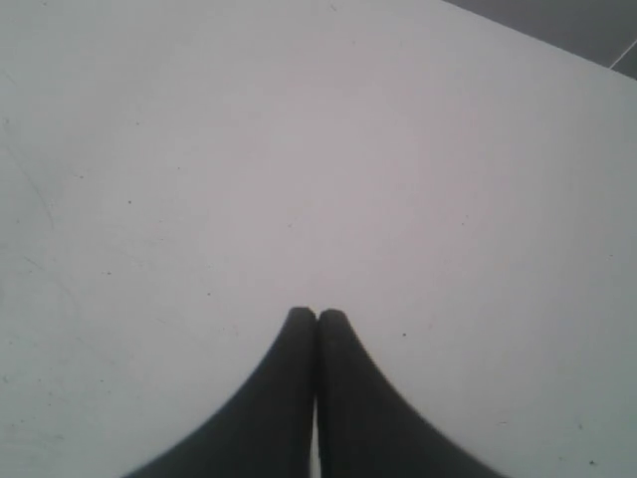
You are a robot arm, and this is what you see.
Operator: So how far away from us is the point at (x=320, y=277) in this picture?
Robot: 30.9 cm
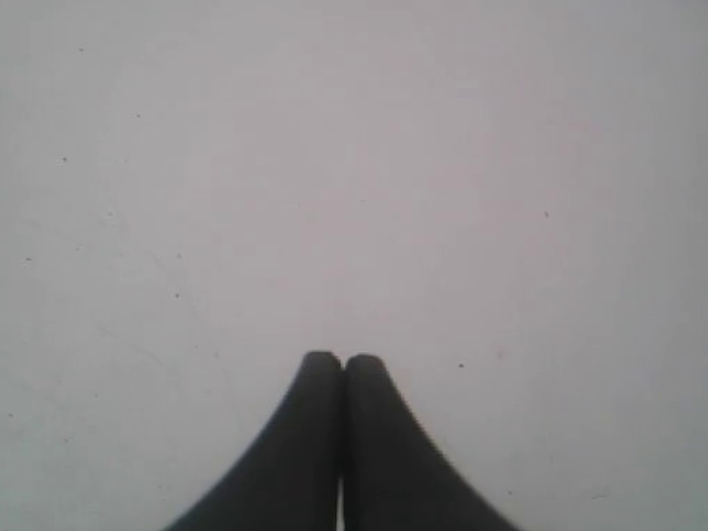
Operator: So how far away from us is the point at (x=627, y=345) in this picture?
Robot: 31.8 cm
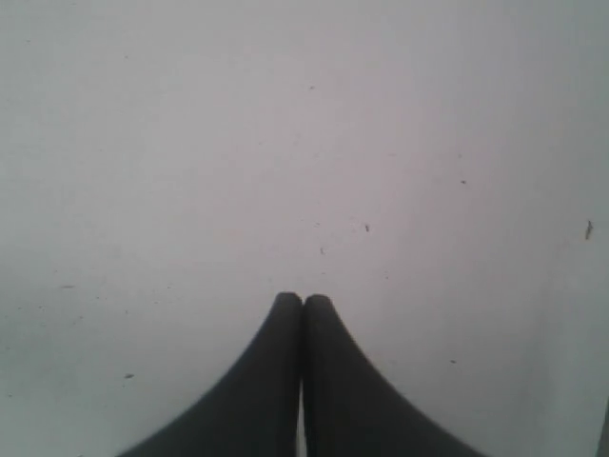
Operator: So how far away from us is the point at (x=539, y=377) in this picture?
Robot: 33.8 cm
